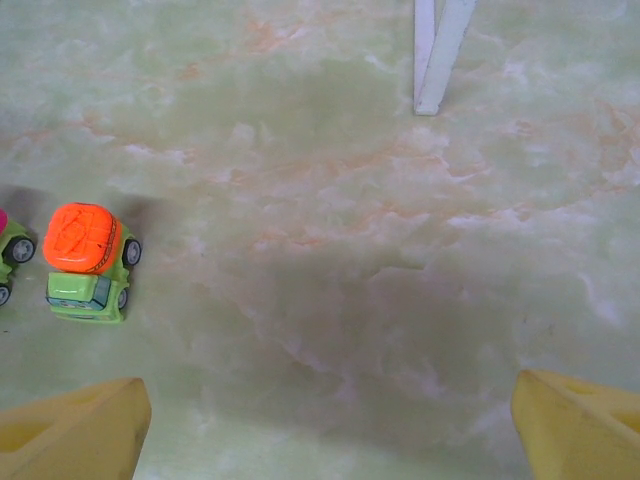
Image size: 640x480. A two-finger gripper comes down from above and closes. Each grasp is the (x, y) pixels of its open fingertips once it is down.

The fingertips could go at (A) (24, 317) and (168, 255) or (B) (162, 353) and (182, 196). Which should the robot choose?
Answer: A

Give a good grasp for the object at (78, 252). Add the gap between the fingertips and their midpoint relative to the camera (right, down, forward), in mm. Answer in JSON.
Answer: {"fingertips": [[75, 353], [104, 198]], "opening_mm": 75, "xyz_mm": [-110, 14, 182]}

